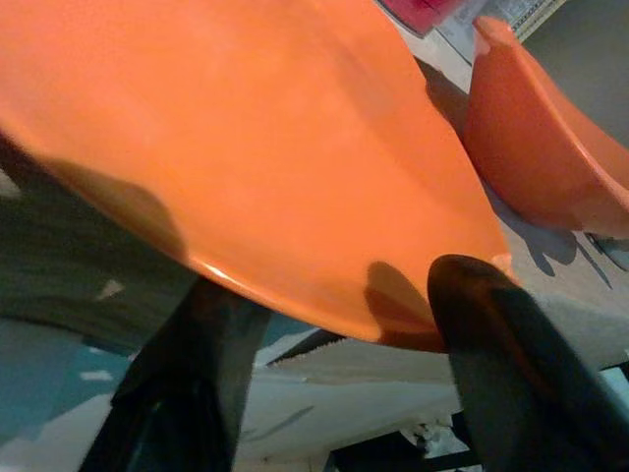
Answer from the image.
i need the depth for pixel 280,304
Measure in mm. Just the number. 71
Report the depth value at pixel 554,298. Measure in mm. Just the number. 212
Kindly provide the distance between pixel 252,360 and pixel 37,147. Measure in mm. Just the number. 50
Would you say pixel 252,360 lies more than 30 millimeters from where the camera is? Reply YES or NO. YES
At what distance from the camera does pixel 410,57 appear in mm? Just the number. 241
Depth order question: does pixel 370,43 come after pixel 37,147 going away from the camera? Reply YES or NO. YES
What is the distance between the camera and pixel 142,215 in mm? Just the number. 65
